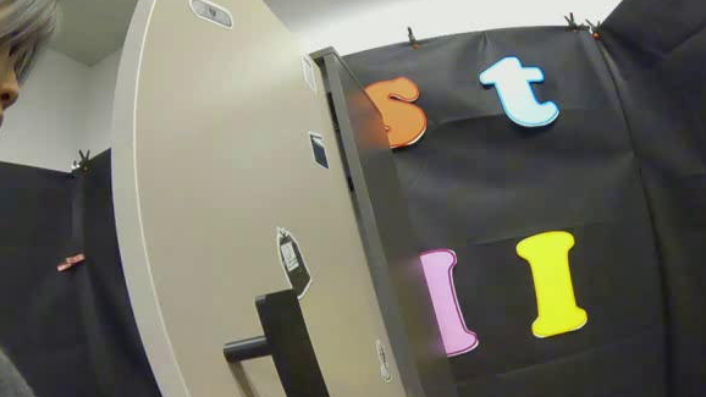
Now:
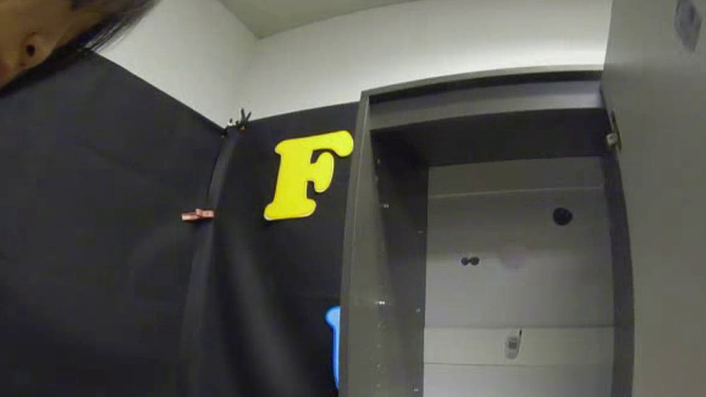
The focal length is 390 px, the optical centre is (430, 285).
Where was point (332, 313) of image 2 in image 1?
hidden
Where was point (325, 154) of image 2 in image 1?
hidden
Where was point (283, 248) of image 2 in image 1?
hidden
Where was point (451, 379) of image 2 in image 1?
hidden
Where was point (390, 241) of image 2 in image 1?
hidden
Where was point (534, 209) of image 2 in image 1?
hidden
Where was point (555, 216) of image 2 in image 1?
hidden
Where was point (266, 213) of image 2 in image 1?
hidden
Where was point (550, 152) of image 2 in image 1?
hidden
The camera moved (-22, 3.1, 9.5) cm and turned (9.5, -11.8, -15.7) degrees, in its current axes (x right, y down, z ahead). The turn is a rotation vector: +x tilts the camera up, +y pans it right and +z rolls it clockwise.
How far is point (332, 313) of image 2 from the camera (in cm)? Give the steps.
In image 1: hidden, so can't triangulate
Estimated depth ≈ 90.3 cm
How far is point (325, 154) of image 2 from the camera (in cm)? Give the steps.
In image 1: hidden, so can't triangulate
Estimated depth ≈ 103.4 cm
